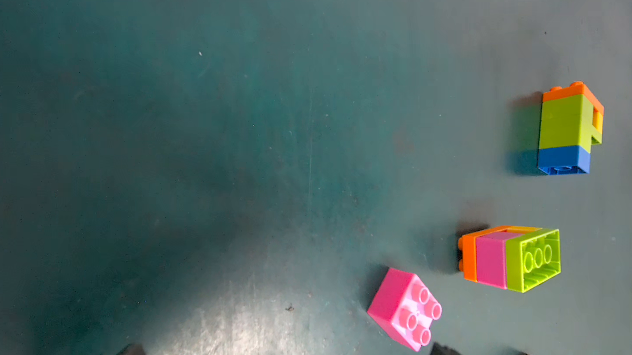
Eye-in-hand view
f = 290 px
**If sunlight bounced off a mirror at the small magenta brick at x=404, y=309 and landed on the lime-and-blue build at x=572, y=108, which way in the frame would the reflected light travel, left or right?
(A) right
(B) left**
(A) right

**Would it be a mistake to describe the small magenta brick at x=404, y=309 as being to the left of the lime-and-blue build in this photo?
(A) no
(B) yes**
(A) no

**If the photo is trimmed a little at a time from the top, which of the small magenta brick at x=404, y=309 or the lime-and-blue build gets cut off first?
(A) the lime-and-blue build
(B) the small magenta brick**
(A) the lime-and-blue build

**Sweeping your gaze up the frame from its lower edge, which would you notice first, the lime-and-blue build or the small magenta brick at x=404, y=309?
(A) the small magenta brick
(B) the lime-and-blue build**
(A) the small magenta brick

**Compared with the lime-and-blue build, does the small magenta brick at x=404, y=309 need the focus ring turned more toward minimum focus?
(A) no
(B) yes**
(B) yes

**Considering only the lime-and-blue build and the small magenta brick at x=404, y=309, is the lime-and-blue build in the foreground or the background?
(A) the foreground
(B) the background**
(B) the background

